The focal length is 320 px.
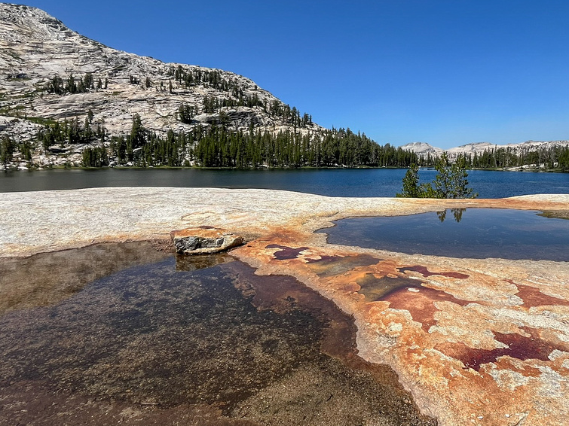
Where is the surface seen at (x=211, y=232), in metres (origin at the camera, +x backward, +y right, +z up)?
(-16.94, -3.46, -1.04)

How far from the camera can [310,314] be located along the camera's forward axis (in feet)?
29.5

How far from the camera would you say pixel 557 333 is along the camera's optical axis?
636 cm

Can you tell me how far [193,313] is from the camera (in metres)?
9.73

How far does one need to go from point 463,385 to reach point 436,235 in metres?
14.2

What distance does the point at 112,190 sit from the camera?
121 feet

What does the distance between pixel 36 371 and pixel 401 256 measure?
11.9 metres

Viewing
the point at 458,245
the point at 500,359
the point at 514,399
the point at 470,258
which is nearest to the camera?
the point at 514,399

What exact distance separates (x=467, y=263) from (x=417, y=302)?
197 inches

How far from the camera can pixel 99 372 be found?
23.7 ft

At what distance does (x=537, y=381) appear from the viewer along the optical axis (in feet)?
16.6

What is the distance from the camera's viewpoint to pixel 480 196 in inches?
2392

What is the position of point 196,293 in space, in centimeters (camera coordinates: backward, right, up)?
(-1129, -279, -269)

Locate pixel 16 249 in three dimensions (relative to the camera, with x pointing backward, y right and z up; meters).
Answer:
(-16.48, -11.63, -1.68)

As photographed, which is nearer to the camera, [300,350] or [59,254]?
[300,350]

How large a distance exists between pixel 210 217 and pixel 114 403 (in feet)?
56.1

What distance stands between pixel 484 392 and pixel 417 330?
7.25 ft

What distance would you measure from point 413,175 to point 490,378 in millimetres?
44033

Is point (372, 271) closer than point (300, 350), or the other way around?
point (300, 350)

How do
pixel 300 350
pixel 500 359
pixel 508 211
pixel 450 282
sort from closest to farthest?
pixel 500 359
pixel 300 350
pixel 450 282
pixel 508 211

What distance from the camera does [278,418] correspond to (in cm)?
534

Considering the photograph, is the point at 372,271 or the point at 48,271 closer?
the point at 372,271

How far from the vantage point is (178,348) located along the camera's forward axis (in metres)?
7.92
